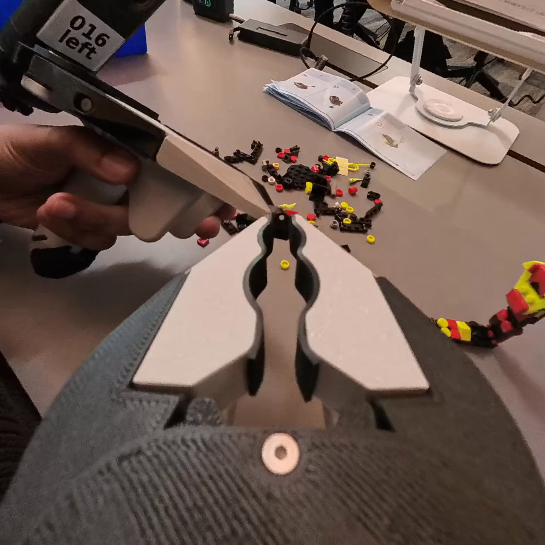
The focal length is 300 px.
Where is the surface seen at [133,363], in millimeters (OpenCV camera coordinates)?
(-31, 20, 72)

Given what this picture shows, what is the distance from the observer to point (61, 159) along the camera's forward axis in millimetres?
162

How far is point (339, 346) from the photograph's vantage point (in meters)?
0.074

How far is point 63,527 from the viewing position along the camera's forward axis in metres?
0.047

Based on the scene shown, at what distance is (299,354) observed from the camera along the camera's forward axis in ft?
0.269

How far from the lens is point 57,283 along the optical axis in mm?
243

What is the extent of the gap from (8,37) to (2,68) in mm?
17

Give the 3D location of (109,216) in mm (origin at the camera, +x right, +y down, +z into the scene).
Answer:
(-95, -34, 178)

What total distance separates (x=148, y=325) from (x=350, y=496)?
57mm

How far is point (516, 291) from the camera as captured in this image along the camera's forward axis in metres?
0.208

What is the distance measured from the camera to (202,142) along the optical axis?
0.358m

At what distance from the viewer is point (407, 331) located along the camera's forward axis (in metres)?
0.077

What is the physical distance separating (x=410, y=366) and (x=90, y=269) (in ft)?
0.842

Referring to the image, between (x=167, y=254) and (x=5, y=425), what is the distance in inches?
5.72

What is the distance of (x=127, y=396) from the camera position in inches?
2.60

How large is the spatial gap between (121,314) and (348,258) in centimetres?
19.4

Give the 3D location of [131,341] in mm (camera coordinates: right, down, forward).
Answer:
(-34, 16, 76)
